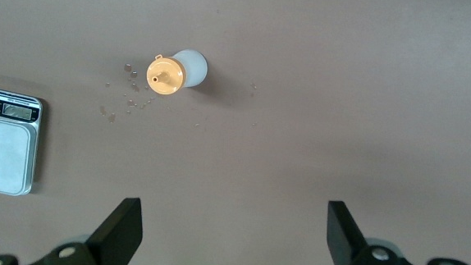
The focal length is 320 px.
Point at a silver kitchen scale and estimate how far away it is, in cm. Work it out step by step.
Pixel: (16, 111)
Opposite edges: (18, 94), (18, 194)
Span in pixels = 194 - 94 = 100 px
Physical span ~ 19.7 cm
Depth = focal length * physical span / span in pixels = 320 * 19.7 / 100 = 63.0 cm
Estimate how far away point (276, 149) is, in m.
0.636
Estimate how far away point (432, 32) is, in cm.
59.8
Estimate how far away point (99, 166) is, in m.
0.647
